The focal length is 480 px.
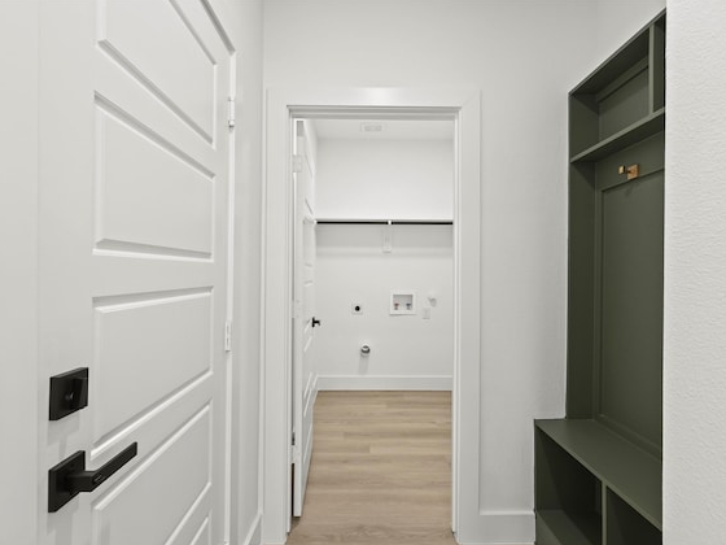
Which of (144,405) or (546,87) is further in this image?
(546,87)

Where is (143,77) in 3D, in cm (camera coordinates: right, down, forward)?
(-49, -44, 108)

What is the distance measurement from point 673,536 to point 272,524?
6.10 feet

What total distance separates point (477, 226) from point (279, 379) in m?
1.18

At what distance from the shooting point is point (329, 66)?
2289 mm

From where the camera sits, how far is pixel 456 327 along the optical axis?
7.55 feet

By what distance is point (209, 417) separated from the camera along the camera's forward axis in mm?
1573

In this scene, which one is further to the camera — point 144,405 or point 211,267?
point 211,267

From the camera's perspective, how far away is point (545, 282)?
2283 millimetres

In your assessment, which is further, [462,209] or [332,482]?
[332,482]

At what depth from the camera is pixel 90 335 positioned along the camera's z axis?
35.9 inches

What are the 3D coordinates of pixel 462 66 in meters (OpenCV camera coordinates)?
(0.47, -0.98, 2.28)

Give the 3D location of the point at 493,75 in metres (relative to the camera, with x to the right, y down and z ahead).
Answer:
(0.62, -0.93, 2.28)

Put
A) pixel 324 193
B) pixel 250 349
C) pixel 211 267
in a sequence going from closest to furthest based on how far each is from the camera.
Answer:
pixel 211 267 → pixel 250 349 → pixel 324 193

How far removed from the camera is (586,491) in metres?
2.20

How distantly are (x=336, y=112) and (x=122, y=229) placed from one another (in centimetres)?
152

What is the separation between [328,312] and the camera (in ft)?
16.2

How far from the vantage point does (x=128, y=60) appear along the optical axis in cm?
102

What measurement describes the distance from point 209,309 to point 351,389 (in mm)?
3604

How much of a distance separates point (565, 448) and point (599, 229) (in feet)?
3.26

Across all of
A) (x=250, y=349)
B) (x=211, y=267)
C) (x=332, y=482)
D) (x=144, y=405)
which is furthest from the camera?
(x=332, y=482)

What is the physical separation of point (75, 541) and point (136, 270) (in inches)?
20.7

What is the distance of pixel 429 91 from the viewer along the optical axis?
2.25 metres
